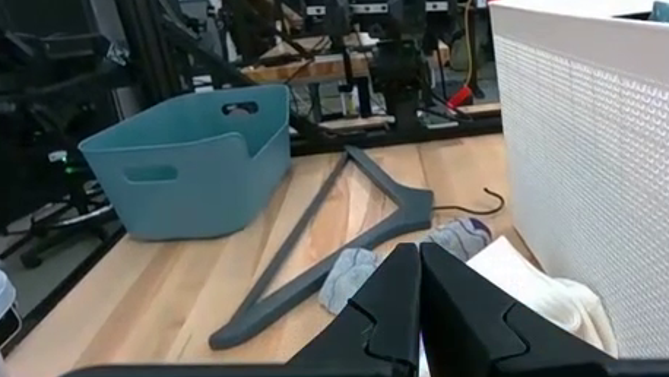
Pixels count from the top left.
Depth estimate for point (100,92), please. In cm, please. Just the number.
95.1
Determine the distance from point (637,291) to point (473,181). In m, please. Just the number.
0.360
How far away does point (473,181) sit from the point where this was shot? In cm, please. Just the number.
59.0
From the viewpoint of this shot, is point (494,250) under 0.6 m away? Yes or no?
Yes
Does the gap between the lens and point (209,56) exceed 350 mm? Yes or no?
Yes
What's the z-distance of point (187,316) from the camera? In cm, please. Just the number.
43.0
